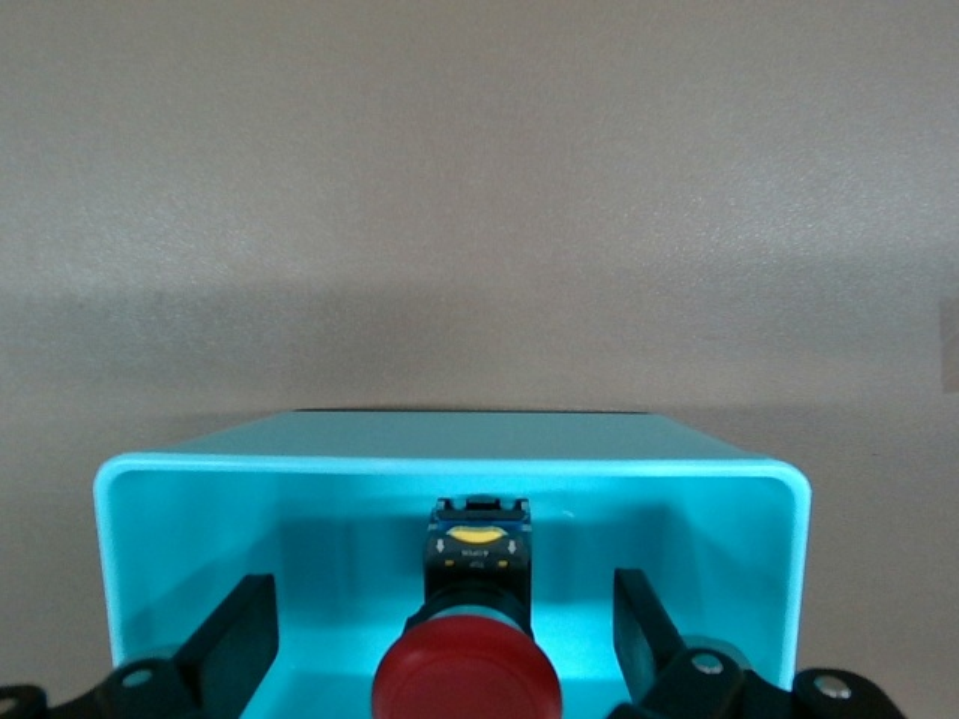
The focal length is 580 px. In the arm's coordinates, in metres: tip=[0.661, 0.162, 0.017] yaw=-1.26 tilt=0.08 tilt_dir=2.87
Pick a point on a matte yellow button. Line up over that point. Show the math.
Matte yellow button: at (471, 535)
Where the gripper would land: (456, 544)
Error right in the image ≈ 0.008 m
Error up in the image ≈ 0.022 m
Image right, in the arm's axes = (cos(yaw), sin(yaw)) = (cos(-1.26), sin(-1.26)) = (0.306, -0.952)
Image up, in the arm's axes = (-sin(yaw), cos(yaw)) = (0.952, 0.306)
Move = error right · image right + error up · image up = 0.008 · (0.306, -0.952) + 0.022 · (0.952, 0.306) = (0.023, -0.001) m
New position = tip + move = (0.661, 0.162) + (0.023, -0.001) = (0.684, 0.161) m
Distance to move = √(0.023² + (-0.001)²) = 0.023 m
Lined up before the move (within 0.02 m)? 0.023 ≥ 0.02, so no
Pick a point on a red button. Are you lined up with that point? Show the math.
Red button: at (454, 667)
Where the gripper would land: (456, 544)
Error right in the image ≈ 0.007 m
Error up in the image ≈ 0.012 m (measured parallel to the ground, though from here the point appears below the landing spot)
Image right, in the arm's axes = (cos(yaw), sin(yaw)) = (cos(-1.26), sin(-1.26)) = (0.306, -0.952)
Image up, in the arm's axes = (-sin(yaw), cos(yaw)) = (0.952, 0.306)
Move = error right · image right + error up · image up = 0.007 · (0.306, -0.952) + 0.012 · (0.952, 0.306) = (0.014, -0.003) m
New position = tip + move = (0.661, 0.162) + (0.014, -0.003) = (0.675, 0.159) m
Distance to move = √(0.014² + (-0.003)²) = 0.014 m
Lined up (within 0.02 m)? 0.014 < 0.02, so yes
